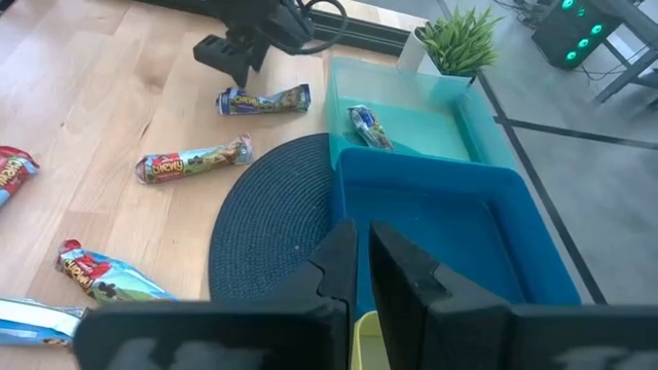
[INFO] the multicoloured bar seen at (195, 162)-the blue tray seen at (442, 215) closer to camera: the multicoloured bar
[INFO] depth to the teal tray seen at (451, 134): 58.4 cm
[INFO] the dark round mat seen at (273, 222) observed depth: 39.2 cm
[INFO] nearest pick (the spot at (32, 23), the spot at (545, 76)): the spot at (32, 23)
[INFO] real distance the teal tray seen at (451, 134) to the multicoloured bar seen at (195, 162): 42.7 cm
[INFO] z offset the spot at (304, 81) from the spot at (78, 215): 23.0 cm
[INFO] front-most of the spot at (560, 183), the spot at (188, 116): the spot at (188, 116)
